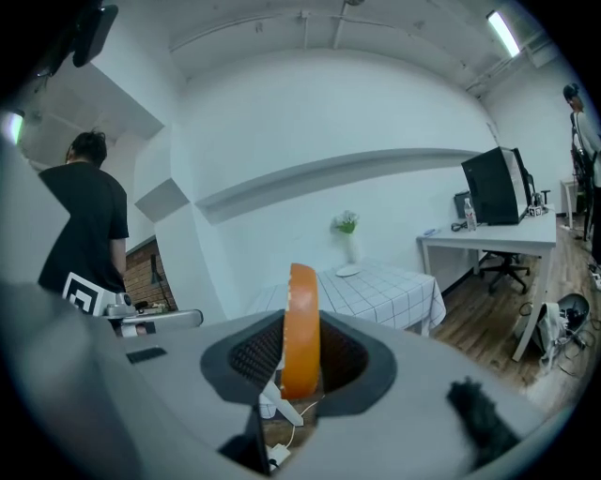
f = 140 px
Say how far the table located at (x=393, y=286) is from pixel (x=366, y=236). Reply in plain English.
I get 571 millimeters.
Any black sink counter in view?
No.
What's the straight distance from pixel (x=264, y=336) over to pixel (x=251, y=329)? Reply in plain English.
My estimate is 9 millimeters.
